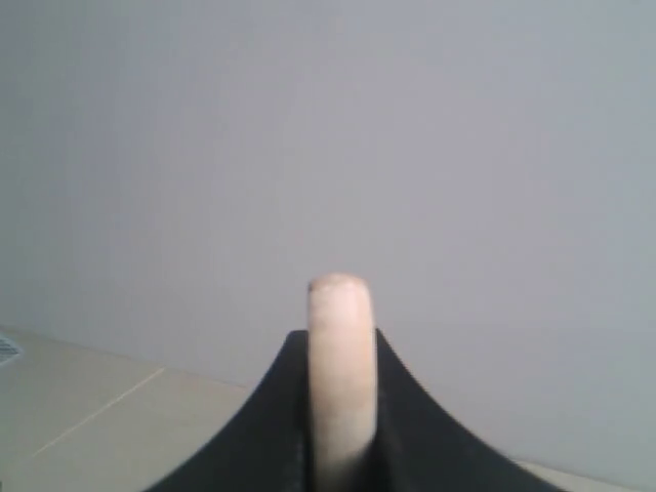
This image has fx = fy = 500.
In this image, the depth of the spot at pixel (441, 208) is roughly 48.5 cm.
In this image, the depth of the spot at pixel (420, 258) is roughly 52.2 cm.
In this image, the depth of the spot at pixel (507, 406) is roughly 51.9 cm.
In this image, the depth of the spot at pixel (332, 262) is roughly 60.5 cm.
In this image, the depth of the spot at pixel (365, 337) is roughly 9.0 cm.
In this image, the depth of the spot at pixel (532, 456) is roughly 52.4 cm.
